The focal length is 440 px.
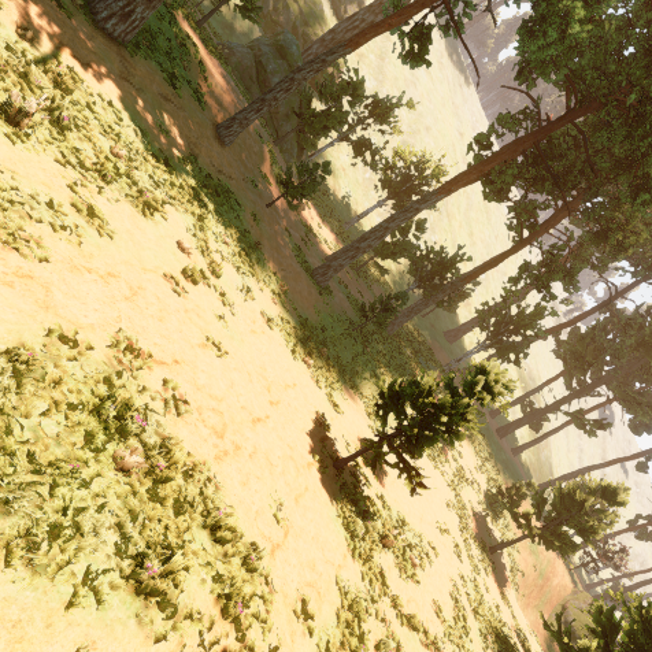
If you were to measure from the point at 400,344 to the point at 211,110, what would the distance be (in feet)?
61.4

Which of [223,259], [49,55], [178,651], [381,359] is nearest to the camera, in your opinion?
[178,651]

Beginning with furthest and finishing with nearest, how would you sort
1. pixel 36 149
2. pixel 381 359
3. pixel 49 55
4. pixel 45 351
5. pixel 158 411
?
pixel 381 359, pixel 49 55, pixel 36 149, pixel 158 411, pixel 45 351

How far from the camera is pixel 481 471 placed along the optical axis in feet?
107

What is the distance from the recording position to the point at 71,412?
6.00m

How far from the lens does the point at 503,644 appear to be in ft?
56.6

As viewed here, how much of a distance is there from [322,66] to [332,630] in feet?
63.5

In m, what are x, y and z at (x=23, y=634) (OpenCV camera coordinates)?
(-2.82, 2.90, 4.00)

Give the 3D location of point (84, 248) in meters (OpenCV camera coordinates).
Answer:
(-4.61, -1.44, 8.76)

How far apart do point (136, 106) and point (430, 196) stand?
13.9 metres

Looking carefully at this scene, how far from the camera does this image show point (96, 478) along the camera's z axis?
5.64 meters

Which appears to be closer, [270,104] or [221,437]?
[221,437]

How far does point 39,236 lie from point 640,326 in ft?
145

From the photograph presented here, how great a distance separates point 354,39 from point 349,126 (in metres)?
16.4

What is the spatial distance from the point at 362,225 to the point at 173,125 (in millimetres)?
27232

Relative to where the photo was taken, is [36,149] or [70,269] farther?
[36,149]

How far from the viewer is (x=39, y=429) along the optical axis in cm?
536

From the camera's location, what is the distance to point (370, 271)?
121 ft

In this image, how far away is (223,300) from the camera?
13.3 metres

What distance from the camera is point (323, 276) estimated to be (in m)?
23.7

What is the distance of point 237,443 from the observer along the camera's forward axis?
9.01 metres

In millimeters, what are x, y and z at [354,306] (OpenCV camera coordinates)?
(1816, -1134, 27597)

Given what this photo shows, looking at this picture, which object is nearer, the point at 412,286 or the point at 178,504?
the point at 178,504
